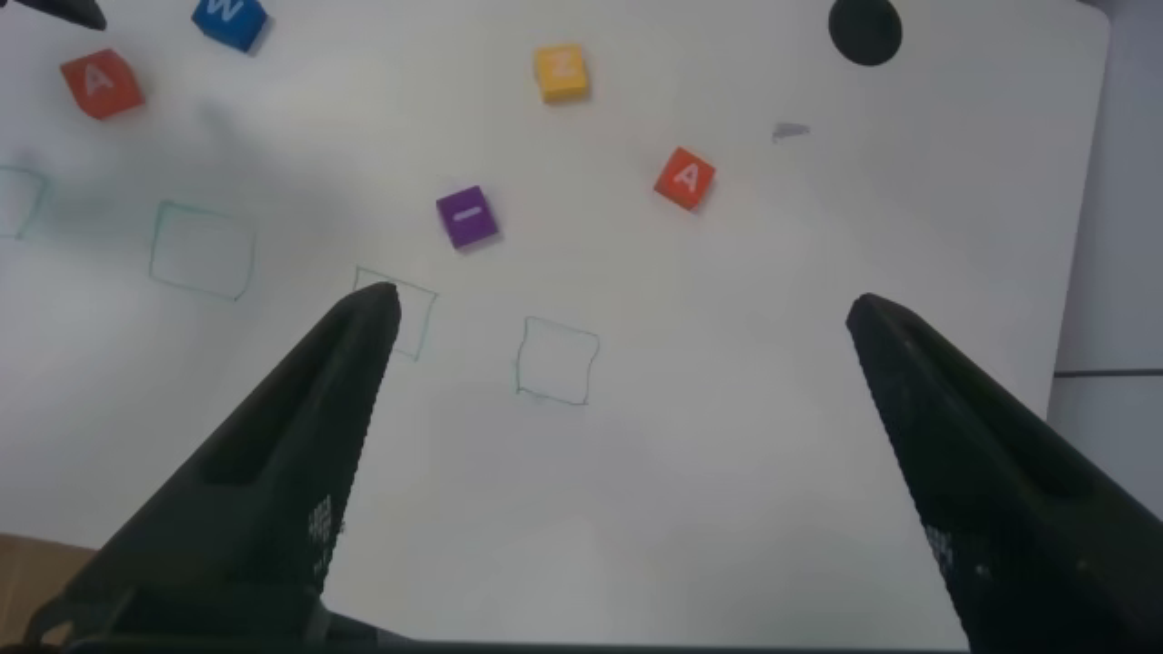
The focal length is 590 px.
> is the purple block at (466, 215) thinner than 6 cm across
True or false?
True
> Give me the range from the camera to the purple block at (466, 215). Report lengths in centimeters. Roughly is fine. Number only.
37
